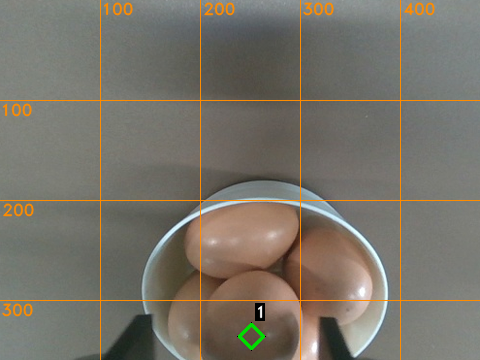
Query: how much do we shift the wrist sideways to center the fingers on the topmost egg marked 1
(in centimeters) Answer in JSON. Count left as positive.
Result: {"left_cm": -0.6}
